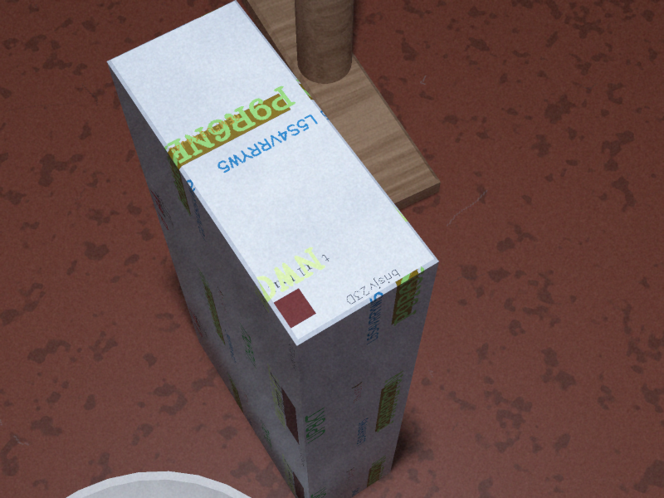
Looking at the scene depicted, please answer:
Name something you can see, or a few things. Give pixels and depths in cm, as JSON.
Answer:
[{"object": "box", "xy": [280, 249], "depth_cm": 19.9}]

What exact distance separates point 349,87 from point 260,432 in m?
0.167

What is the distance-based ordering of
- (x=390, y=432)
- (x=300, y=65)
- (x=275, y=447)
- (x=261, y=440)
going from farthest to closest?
(x=300, y=65) → (x=261, y=440) → (x=275, y=447) → (x=390, y=432)

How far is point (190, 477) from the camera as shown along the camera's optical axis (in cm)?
33.3

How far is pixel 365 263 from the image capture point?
0.198m

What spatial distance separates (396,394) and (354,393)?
0.029 meters

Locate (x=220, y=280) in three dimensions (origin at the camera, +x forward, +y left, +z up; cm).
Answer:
(23.9, 2.8, -0.8)

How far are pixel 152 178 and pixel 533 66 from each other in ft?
0.823

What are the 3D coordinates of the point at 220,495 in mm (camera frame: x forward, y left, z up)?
(332, 39, -87)

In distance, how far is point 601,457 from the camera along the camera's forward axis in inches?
14.25

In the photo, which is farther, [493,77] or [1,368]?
[493,77]

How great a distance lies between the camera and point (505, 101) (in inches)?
17.30

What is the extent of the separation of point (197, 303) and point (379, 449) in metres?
0.078

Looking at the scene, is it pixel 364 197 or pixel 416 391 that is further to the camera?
pixel 416 391

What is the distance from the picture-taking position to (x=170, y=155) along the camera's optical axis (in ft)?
0.692

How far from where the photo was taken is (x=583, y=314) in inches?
15.34

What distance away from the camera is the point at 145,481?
33.3 cm

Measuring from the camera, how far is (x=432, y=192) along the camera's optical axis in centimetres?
41.3
